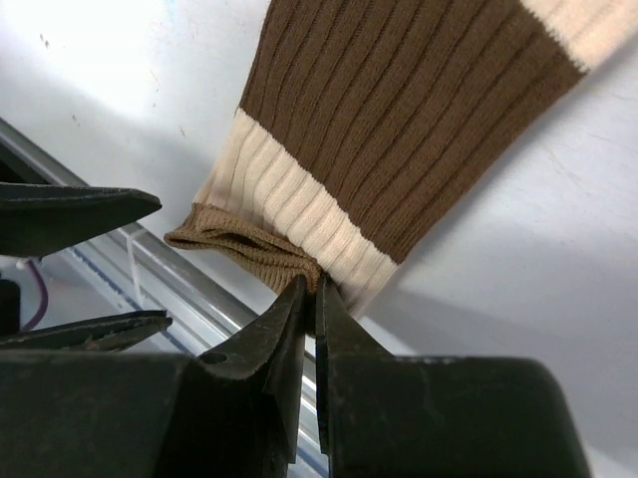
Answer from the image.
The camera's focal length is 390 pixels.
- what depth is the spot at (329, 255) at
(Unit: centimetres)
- 13.5 cm
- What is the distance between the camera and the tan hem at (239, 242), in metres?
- 0.154 m
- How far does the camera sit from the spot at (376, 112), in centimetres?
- 10.9 cm
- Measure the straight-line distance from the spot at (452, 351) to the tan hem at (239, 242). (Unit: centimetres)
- 8.8 cm
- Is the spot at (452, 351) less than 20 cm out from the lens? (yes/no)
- yes
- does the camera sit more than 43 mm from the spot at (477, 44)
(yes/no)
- yes
